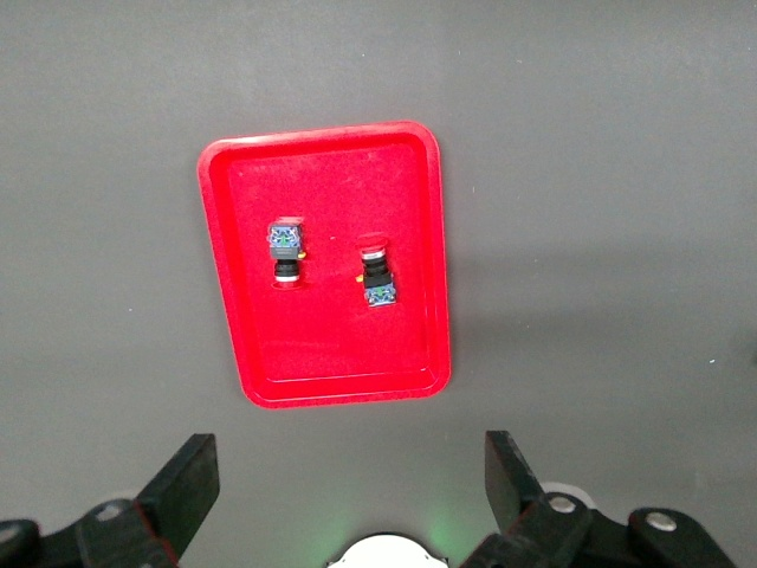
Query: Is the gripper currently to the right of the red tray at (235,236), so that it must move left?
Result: yes
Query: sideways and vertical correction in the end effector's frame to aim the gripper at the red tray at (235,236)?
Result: left by 0.165 metres and up by 0.092 metres
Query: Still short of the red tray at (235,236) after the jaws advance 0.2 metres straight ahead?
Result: yes
